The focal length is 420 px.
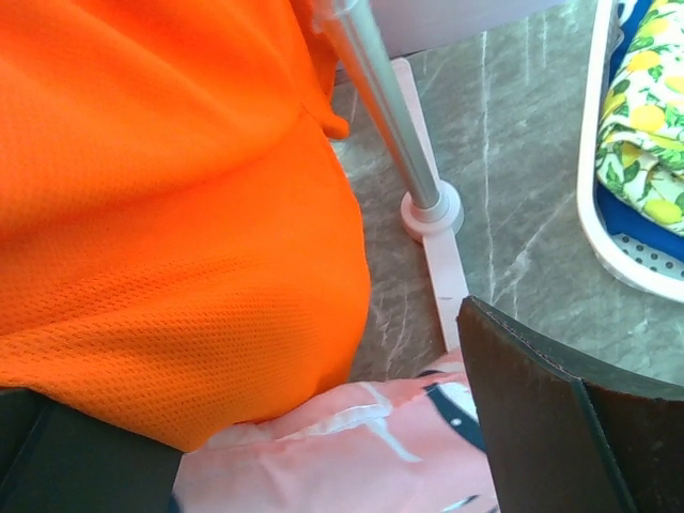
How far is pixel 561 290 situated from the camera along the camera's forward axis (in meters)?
0.361

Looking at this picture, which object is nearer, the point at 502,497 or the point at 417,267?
the point at 502,497

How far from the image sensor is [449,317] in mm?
363

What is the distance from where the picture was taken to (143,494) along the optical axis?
0.099 m

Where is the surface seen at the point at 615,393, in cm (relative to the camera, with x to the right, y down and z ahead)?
(4.0, 2.1, 6.3)

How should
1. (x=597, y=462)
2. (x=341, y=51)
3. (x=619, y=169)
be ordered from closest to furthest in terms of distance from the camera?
(x=597, y=462)
(x=341, y=51)
(x=619, y=169)

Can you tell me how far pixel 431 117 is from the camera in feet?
1.500

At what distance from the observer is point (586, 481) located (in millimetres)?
69

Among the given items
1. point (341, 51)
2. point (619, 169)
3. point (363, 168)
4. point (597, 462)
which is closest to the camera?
point (597, 462)

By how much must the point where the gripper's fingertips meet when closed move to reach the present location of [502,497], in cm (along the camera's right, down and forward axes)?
(4.4, 4.3, -4.3)

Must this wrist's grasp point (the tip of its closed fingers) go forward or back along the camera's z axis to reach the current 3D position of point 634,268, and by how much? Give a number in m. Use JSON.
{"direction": "forward", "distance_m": 0.120}

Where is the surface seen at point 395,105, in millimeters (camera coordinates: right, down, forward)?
(27, -90, 254)

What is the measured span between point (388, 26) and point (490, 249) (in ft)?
0.911

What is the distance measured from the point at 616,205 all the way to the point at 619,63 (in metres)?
0.116

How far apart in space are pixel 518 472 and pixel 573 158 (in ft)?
1.223

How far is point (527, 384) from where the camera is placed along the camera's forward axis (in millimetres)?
91

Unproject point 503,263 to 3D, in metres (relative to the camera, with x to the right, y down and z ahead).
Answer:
(0.140, 0.008, 0.383)

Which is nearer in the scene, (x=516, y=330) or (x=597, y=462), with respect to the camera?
(x=597, y=462)

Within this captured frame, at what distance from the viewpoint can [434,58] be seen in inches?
18.99

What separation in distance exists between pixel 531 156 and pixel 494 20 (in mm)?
177

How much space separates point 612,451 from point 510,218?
35.7 cm

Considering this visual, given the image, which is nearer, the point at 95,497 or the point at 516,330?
the point at 95,497

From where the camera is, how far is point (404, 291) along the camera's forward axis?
0.403 meters

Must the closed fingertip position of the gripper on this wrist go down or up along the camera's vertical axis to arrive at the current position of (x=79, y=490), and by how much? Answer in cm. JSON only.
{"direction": "down", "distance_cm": 2.5}

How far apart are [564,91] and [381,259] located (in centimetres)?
25.1

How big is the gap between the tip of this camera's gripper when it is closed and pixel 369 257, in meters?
0.279

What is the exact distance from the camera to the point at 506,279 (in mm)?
378
